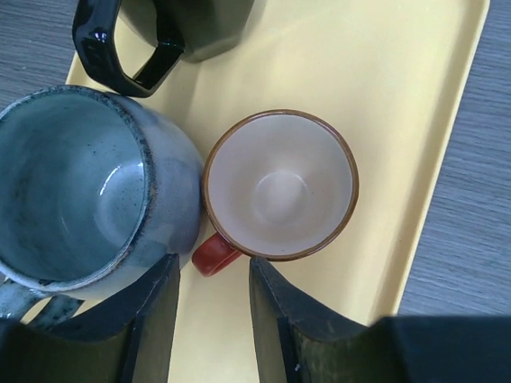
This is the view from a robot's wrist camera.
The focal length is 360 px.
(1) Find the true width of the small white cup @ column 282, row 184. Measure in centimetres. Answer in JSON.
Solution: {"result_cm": 6.4}
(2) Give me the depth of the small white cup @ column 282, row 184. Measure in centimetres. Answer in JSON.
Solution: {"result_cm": 18.5}
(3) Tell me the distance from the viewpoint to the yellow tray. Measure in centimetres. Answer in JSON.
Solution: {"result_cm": 19.2}
